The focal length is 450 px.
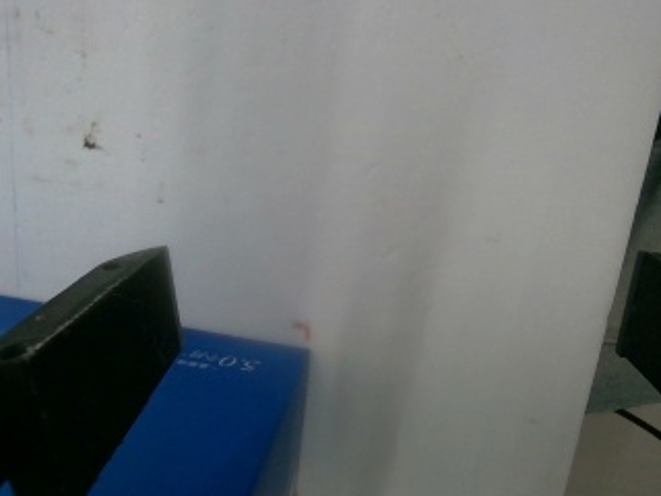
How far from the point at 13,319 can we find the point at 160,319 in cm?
16.9

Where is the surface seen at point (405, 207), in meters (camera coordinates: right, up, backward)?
(0.035, 0.019, -0.207)

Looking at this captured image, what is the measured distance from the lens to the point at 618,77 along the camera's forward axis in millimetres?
184

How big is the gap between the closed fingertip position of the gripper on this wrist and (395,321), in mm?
110

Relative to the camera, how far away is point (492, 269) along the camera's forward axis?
20.7cm

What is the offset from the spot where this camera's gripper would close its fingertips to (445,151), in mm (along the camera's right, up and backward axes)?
(36, 51, -87)

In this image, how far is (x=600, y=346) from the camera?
0.687 feet

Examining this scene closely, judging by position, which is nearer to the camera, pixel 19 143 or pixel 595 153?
pixel 595 153

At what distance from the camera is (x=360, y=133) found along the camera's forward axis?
20.3cm

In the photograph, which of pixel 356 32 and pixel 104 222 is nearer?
pixel 356 32

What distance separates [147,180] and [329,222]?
90 mm

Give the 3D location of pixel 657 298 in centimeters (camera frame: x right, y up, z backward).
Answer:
(6.3, -1.0, -8.2)

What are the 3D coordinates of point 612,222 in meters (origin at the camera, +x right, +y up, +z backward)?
(0.128, 0.012, -0.196)

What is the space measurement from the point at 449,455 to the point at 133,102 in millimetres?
234

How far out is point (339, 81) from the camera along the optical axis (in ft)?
0.655

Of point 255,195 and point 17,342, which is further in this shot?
point 255,195

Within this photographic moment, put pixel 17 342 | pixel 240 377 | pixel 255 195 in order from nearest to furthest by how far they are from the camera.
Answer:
1. pixel 17 342
2. pixel 240 377
3. pixel 255 195

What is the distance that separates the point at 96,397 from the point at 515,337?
0.623 feet

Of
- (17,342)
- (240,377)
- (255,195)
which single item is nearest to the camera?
(17,342)

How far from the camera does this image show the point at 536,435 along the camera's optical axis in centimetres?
22.0

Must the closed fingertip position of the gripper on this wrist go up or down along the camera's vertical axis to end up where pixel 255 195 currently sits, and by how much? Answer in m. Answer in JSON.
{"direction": "up", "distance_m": 0.033}

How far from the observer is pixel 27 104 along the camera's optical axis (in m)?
0.221

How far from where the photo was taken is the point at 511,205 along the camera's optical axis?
20.0 cm

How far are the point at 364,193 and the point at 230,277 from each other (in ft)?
0.257

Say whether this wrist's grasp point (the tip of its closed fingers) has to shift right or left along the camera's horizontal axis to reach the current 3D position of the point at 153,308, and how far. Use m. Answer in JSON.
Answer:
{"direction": "left", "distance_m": 0.049}

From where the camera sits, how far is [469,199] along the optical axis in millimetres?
202

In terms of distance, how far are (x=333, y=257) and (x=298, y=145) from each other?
0.055 m
